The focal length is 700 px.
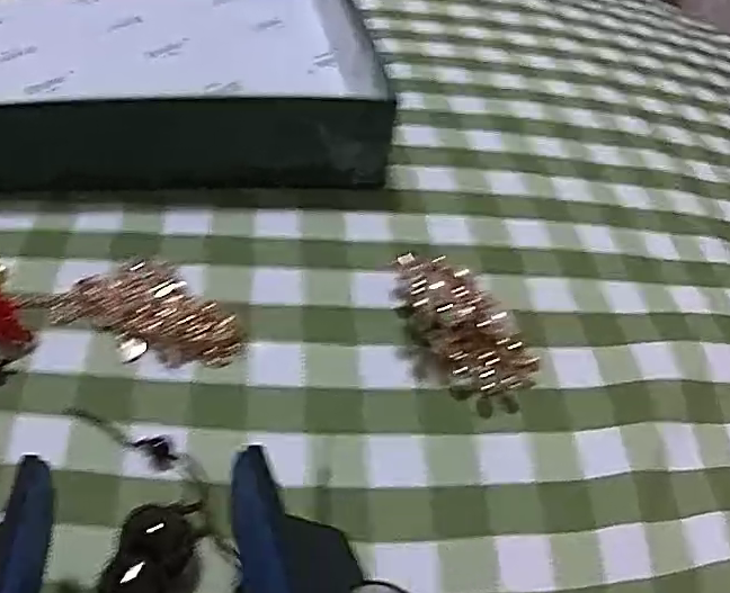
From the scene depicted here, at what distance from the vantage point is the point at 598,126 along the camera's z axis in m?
0.302

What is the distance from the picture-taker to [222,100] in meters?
0.200

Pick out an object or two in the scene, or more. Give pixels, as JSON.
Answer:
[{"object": "cord", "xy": [154, 571]}]

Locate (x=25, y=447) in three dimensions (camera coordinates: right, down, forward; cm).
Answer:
(-7.8, 3.6, 14.6)

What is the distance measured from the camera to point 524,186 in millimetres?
254

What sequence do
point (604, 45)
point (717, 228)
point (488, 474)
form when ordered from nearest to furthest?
1. point (488, 474)
2. point (717, 228)
3. point (604, 45)

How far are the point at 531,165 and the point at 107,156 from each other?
16.0cm

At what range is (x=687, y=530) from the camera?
0.160 meters

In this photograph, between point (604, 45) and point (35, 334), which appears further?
point (604, 45)

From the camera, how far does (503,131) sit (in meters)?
0.283

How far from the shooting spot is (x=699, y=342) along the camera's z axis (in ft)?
0.686

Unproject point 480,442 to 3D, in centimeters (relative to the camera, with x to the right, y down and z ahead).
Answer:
(3.0, 3.5, 17.0)

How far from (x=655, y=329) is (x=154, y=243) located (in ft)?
0.529

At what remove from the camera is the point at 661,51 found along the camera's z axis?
40.2 centimetres

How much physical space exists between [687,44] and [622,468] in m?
0.375

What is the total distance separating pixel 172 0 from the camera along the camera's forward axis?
340mm

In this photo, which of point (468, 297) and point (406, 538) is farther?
point (468, 297)

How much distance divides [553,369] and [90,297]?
0.132 metres
